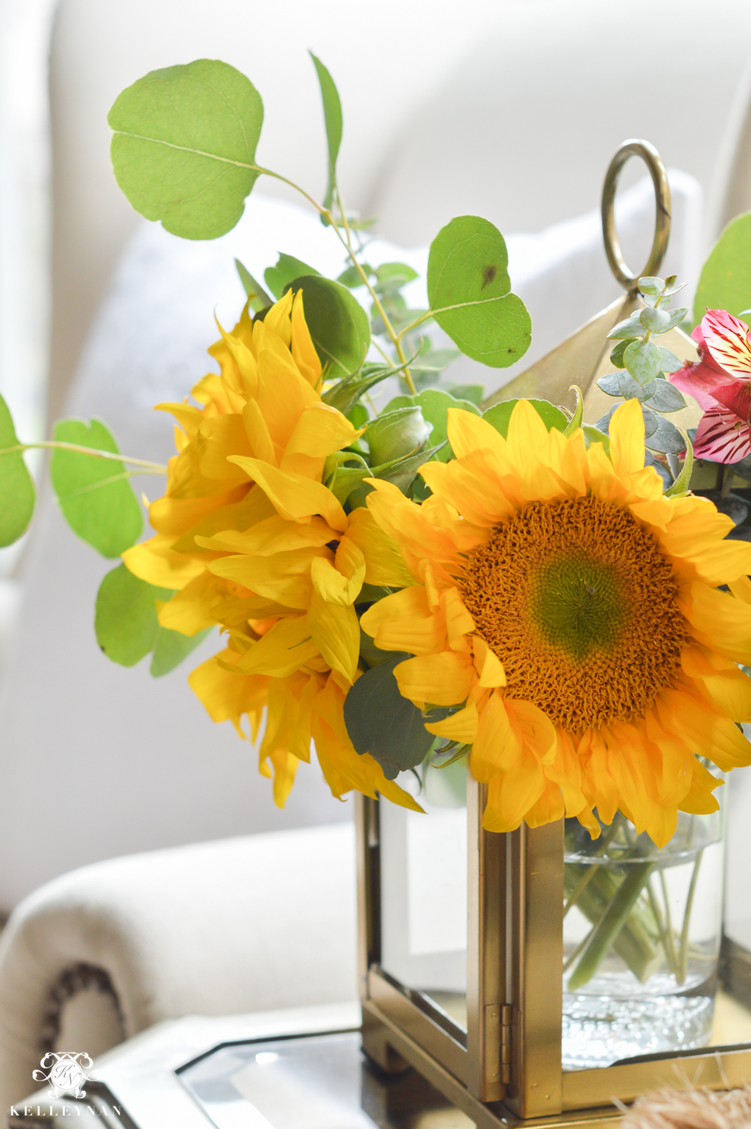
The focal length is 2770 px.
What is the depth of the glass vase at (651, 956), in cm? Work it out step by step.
Opposite edges: (617, 814), (615, 1061)
Physical size ≈ 7.8 cm
Size in pixels = √((617 − 615)² + (1061 − 814)²) = 247 px
Depth = focal length × physical size ÷ size in pixels = 2770 × 7.8 ÷ 247 = 87.5 cm
